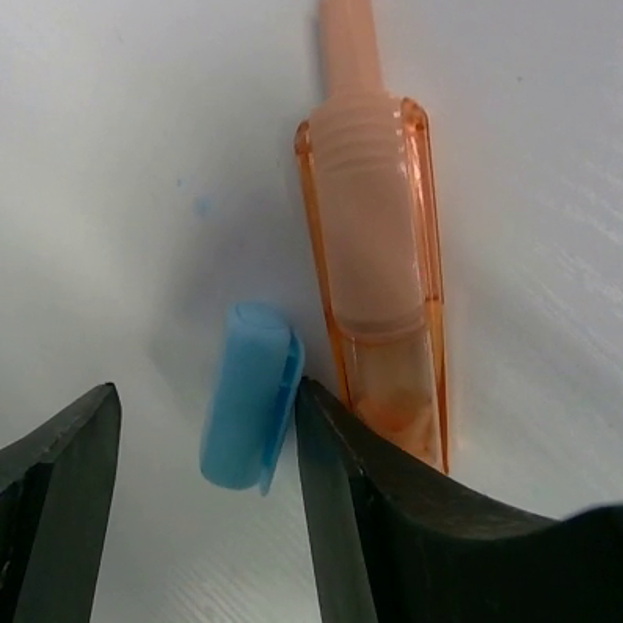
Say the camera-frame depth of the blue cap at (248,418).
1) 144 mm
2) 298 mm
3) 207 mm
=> 1)
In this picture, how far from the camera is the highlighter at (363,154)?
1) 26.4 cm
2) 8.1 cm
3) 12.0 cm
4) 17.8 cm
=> 3)
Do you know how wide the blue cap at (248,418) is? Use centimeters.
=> 1.8 cm
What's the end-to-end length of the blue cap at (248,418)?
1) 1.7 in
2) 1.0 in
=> 1)
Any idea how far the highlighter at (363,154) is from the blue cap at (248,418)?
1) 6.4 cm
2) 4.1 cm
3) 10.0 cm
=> 1)
